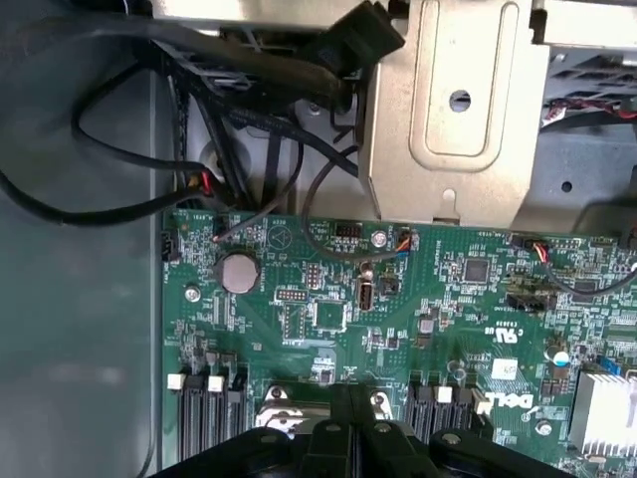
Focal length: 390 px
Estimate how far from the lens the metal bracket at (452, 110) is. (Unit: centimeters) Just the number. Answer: 11.3
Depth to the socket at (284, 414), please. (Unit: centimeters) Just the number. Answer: 21.2
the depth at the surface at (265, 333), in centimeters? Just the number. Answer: 21.2
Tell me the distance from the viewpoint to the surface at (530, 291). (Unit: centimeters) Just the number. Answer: 20.6
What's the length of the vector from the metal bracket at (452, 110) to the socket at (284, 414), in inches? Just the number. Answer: 6.9
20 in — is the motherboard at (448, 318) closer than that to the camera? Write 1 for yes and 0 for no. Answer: 1
